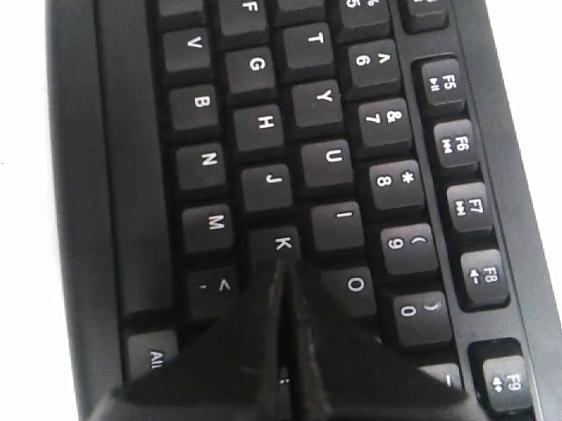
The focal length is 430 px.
the keyboard @ x=264, y=123 vertical offset from gripper line, end-effector frame ... Up by 4.7 cm
axial distance tip to the keyboard @ x=264, y=123 ... 3.4 cm
fingertip-to-keyboard @ x=264, y=123 lateral offset ... Left by 0.6 cm
